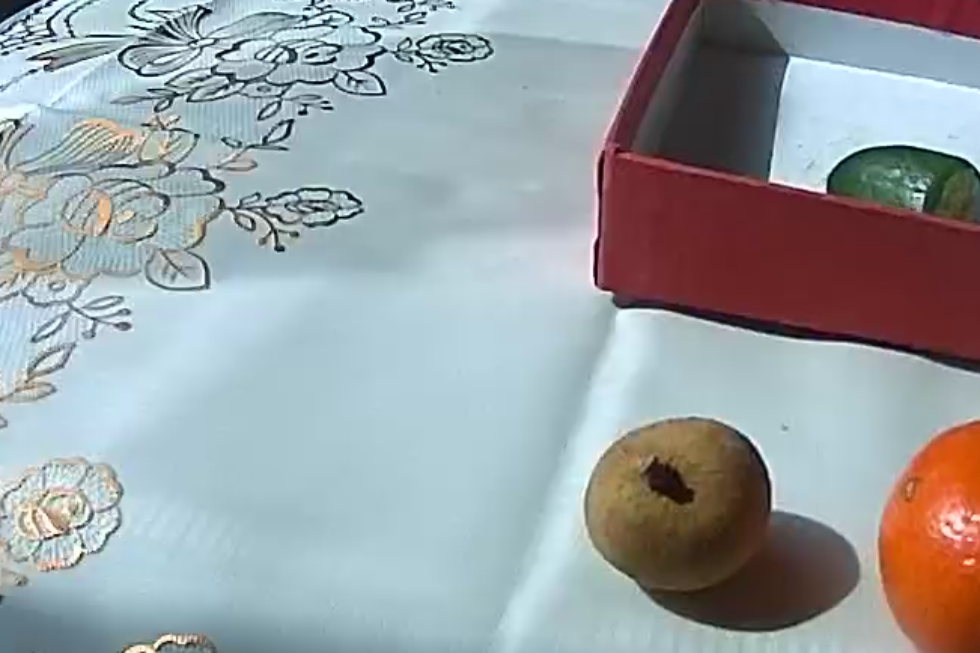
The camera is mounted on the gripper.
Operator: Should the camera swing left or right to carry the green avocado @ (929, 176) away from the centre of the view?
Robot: left
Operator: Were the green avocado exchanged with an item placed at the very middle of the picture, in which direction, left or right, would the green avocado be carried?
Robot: left
